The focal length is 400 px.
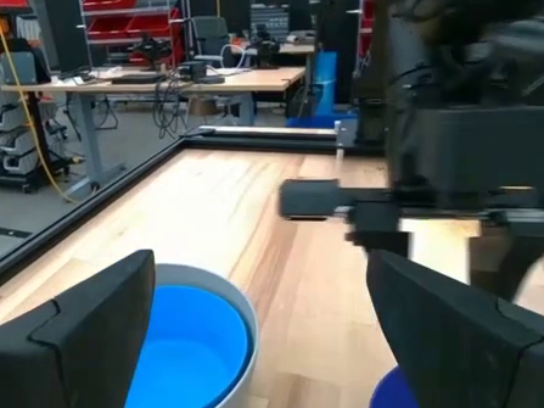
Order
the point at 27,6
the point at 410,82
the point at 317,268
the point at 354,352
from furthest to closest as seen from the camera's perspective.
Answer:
the point at 27,6, the point at 317,268, the point at 354,352, the point at 410,82

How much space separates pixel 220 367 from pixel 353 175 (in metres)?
0.440

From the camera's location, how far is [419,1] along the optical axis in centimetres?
17.8

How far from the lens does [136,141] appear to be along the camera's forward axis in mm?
3537

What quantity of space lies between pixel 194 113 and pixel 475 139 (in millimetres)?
3315

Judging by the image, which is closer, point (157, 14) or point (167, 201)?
point (167, 201)

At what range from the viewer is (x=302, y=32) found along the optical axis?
369.3 cm

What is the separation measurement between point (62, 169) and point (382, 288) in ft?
11.046

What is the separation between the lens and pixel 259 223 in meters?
0.506

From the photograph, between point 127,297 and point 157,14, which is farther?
point 157,14

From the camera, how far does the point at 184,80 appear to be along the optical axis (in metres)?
2.372

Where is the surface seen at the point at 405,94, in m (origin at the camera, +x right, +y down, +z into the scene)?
(0.070, -0.058, 0.215)

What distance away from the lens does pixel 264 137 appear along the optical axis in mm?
827

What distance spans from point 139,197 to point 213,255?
213 millimetres

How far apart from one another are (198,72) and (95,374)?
2575 millimetres

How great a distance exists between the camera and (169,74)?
7.982ft

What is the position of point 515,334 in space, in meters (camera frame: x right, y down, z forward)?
(0.038, 0.020, 0.066)

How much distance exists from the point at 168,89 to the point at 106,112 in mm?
2267

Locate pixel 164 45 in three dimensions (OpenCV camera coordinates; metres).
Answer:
(-0.927, -1.366, 3.305)

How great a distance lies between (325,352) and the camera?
31.1 centimetres

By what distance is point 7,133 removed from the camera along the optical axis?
254.6 cm

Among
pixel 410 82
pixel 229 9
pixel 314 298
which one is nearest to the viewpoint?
pixel 410 82

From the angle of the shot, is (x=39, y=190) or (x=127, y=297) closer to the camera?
(x=127, y=297)
